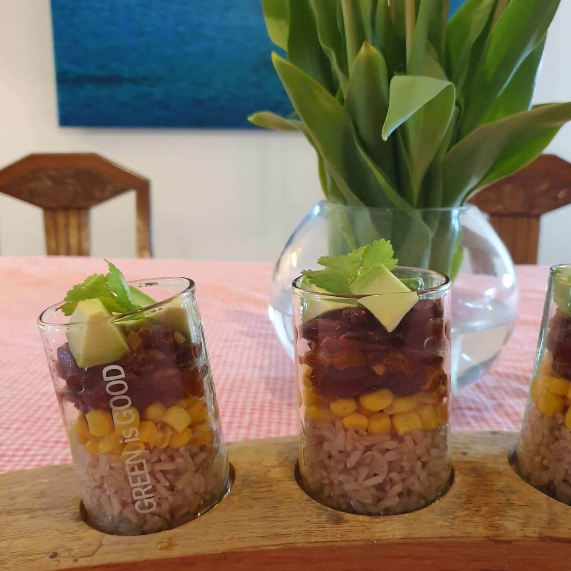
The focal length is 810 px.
From the camera, how far is the cilantro sprig seen at (350, 266)?
29.0 cm
Would you say the glass rim seen at (120, 315) sits under 50 cm away from the camera? Reply YES or NO.
YES
distance camera the avocado slice seen at (387, 297)
26.7 cm
How far does the camera sit from the glass tumbler with layered food seen at (372, 381)?
27.6 cm
Check if point (421, 129) is closer to camera than point (541, 452). Reply YES or NO.
NO
what's the real distance the avocado slice seen at (387, 297) to the glass tumbler with layered food seen at (372, 381)
3.1 cm
